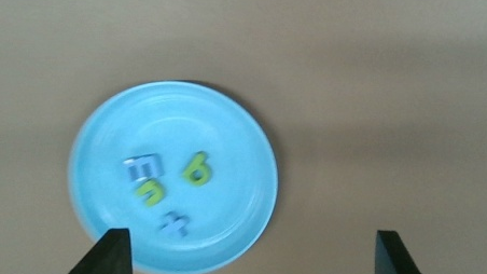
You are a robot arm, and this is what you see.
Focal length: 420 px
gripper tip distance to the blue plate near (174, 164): 28 cm
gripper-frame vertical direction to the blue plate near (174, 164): down
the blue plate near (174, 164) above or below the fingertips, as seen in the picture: above
